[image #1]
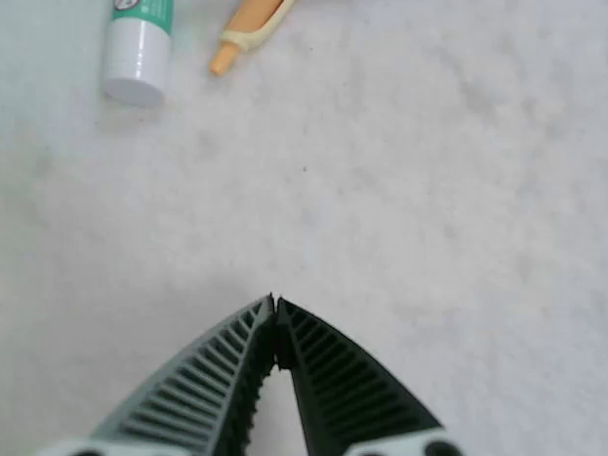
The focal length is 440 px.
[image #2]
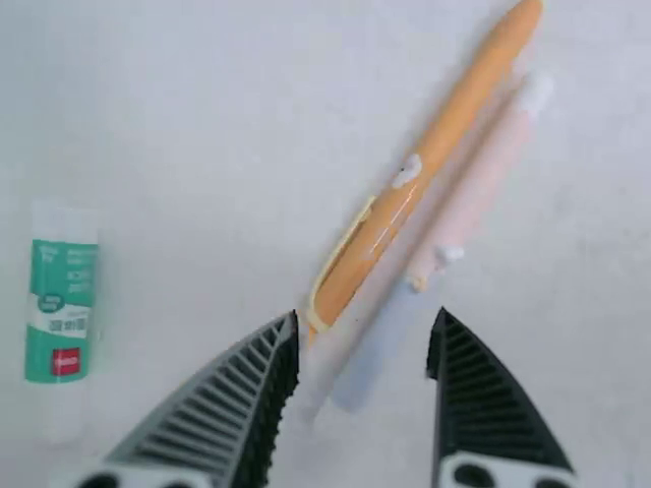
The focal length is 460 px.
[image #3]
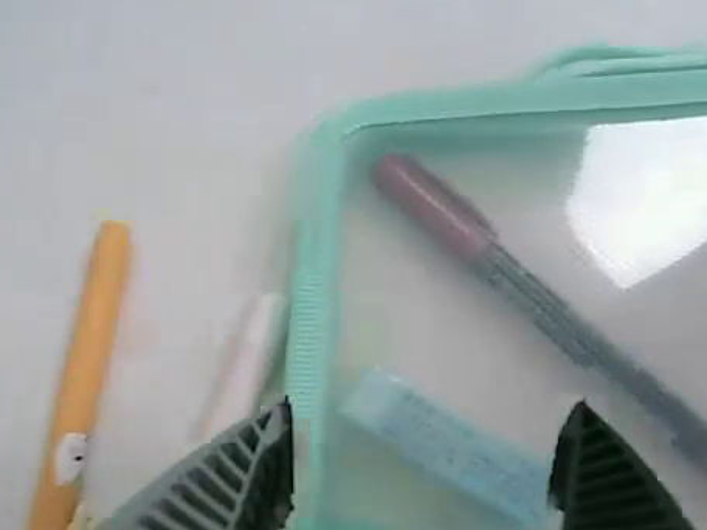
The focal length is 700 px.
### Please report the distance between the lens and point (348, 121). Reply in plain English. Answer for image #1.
The distance between the camera and point (348, 121) comes out to 6.2 in.

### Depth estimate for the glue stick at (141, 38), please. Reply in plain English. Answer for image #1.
The glue stick at (141, 38) sits 6.2 in from the camera.

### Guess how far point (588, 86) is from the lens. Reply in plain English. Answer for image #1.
The distance between the lens and point (588, 86) is 6.1 in.

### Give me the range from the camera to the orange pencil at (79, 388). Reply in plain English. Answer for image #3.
The orange pencil at (79, 388) lies at roughly 7.9 in from the camera.

